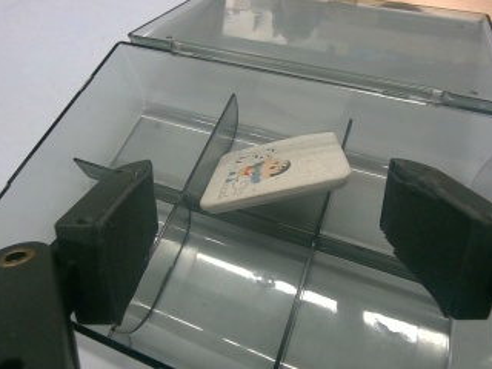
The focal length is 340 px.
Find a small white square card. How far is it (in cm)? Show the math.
Position in the image: (288, 168)
Edge pixels: (209, 185), (344, 156)
Span in the image = √((344 - 209)² + (185 - 156)²) = 138 px
True span ≈ 5.5 cm
Distance from the camera = focal length · true span / span in the image = 340 · 5.5 / 138 = 13.6 cm
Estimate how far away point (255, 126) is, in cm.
18.1
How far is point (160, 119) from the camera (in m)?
0.197
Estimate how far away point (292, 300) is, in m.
0.142
